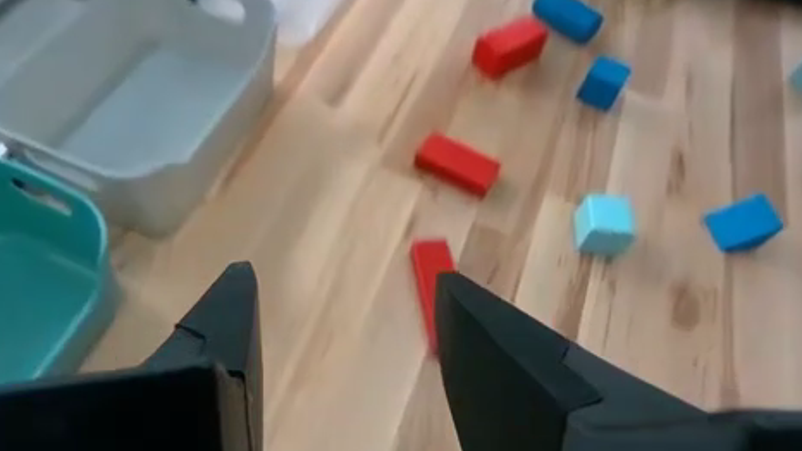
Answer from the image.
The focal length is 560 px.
[request] If you spun the picture half a turn, which of the red block at pixel (510, 45) or the light teal cube at pixel (601, 217) would sit lower in the frame?
[reply] the red block
[request] Which half of a non-mirrored copy of this photo contains the light teal cube at pixel (601, 217), left or right?
[reply] right
